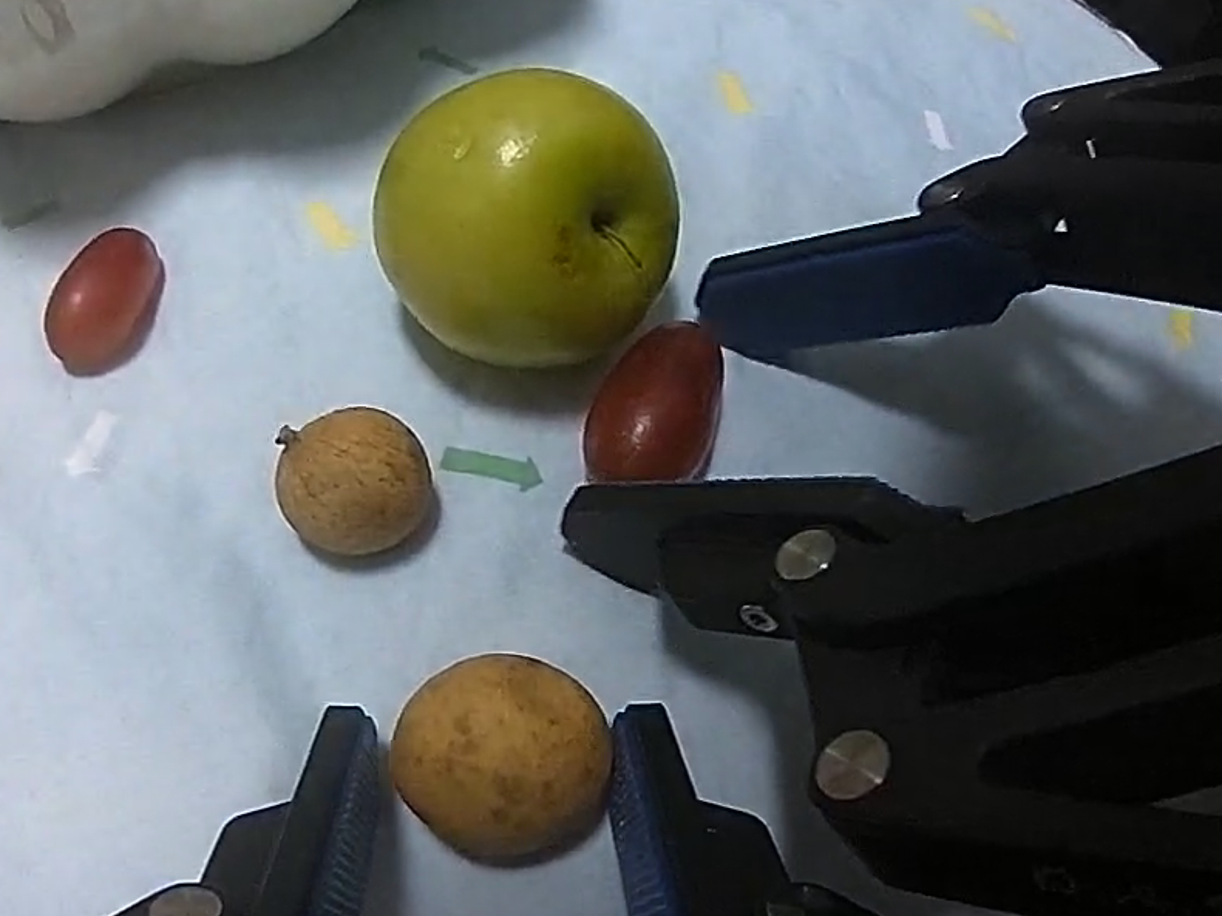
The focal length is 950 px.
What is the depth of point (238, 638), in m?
0.135
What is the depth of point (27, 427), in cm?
15.5
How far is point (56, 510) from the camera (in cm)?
14.6
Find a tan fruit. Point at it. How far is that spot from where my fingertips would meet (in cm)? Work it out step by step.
Where the fingertips would meet: pixel (489, 741), depth ≈ 13.1 cm
Tan fruit: pixel (498, 757), depth ≈ 10.5 cm
Forward = object depth - fingertip depth = 10.5 - 13.1 = -2.6 cm
Right of the fingertips ≈ 0.1 cm
Down from the fingertips ≈ -0.5 cm
Total distance = sqrt(forward^2 + right^2 + down^2) = sqrt((-2.6)^2 + 0.1^2 + (-0.5)^2) = 2.6 cm
